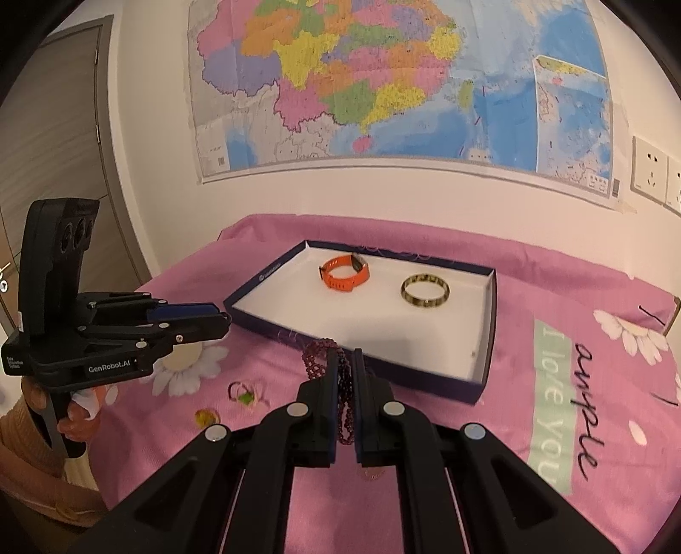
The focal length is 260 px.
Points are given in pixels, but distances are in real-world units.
Between pixel <463, 172> and pixel <532, 314>, the distance is 0.227 m.
In this image, the depth of pixel <523, 237> is roughly 0.333 m.
As the crow flies, pixel <523, 237> to pixel <173, 363> is 0.527 m.
In camera coordinates, pixel <463, 172> has a depth of 0.334 m.
The straight-line distance between pixel <434, 136> and pixel <536, 217> is 0.200 m.
The distance between the lens and pixel <536, 217> is 0.305 m.
